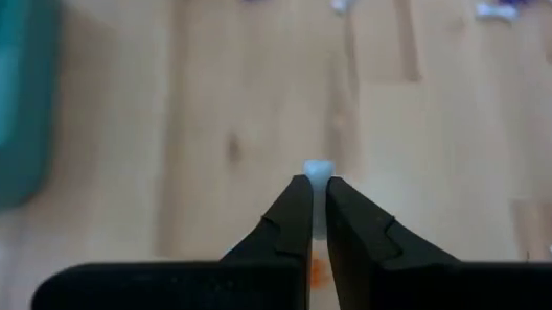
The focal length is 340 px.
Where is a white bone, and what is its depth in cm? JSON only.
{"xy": [505, 13], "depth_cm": 23.7}
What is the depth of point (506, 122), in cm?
21.8
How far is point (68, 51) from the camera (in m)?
0.252
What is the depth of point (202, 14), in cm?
25.5
